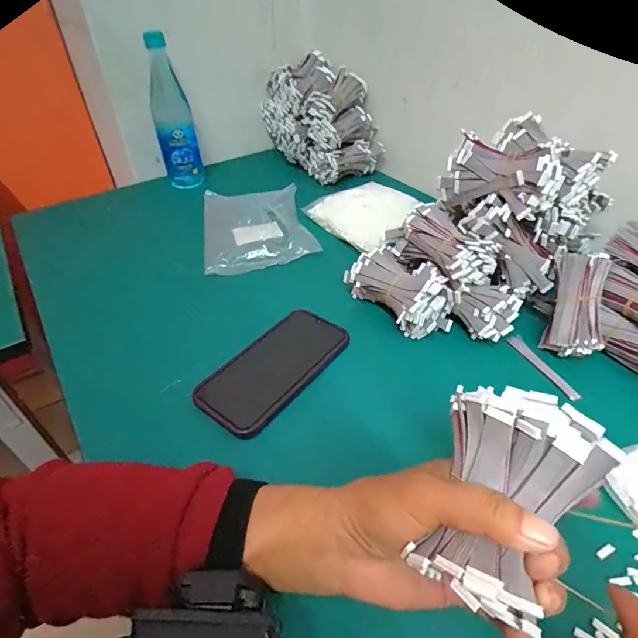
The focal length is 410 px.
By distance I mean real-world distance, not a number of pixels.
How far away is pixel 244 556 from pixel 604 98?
887 mm

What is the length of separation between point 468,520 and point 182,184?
0.744m

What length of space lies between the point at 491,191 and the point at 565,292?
12.4cm

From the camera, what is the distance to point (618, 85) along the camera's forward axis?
27.53 inches

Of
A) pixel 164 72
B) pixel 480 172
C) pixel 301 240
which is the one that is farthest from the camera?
pixel 164 72

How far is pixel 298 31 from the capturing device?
809mm

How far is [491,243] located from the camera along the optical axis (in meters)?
0.409

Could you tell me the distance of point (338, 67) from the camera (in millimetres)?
726

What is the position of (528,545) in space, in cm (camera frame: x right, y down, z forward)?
(9.1, 9.8, 17.8)

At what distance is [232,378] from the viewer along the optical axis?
0.419m

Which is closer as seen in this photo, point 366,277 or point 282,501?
point 282,501

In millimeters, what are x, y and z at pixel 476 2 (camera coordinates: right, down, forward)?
(231, -464, 604)

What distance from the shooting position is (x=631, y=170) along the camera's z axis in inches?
29.63

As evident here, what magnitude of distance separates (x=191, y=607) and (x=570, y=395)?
0.360m

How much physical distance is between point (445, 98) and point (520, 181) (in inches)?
13.97

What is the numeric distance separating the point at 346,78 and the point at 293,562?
741 mm

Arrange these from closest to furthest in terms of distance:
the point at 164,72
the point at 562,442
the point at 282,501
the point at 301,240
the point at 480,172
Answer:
the point at 562,442, the point at 282,501, the point at 480,172, the point at 301,240, the point at 164,72

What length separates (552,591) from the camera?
18.6 cm

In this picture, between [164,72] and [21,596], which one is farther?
[164,72]

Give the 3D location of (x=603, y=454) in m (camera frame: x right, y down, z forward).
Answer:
(0.130, 0.062, 0.188)

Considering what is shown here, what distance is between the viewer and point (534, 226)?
416 millimetres

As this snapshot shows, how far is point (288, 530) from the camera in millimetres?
223

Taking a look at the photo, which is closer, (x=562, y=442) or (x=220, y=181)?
(x=562, y=442)
